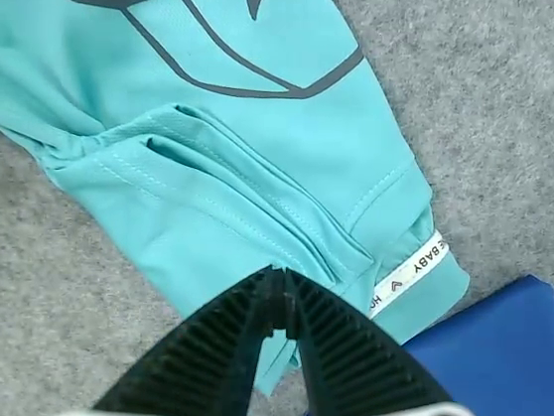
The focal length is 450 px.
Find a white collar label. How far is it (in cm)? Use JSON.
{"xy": [407, 276], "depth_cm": 18.7}
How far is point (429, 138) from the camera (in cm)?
20.0
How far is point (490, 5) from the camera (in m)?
0.182
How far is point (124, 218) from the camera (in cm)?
18.9
